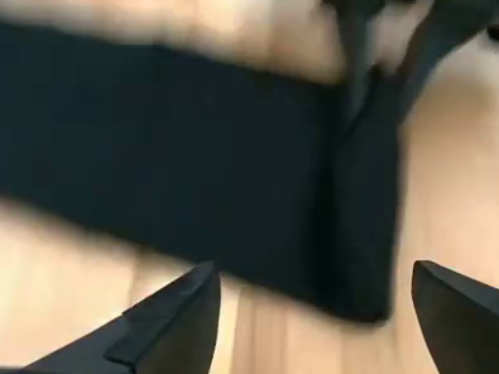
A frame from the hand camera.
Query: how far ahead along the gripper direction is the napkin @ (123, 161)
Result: Approximately 9.4 cm.
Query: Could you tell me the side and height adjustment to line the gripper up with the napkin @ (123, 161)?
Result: Left by 8.4 cm, up by 1.3 cm.
